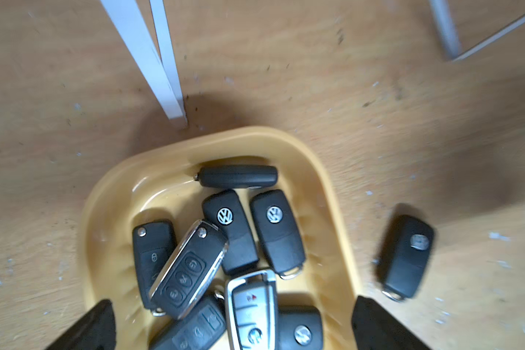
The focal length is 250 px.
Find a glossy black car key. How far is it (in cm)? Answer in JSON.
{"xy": [272, 216], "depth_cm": 20.3}
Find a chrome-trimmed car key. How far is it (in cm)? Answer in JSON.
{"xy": [250, 291], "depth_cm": 18.9}
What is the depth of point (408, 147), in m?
0.24
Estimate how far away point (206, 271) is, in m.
0.19
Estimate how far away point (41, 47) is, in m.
0.23
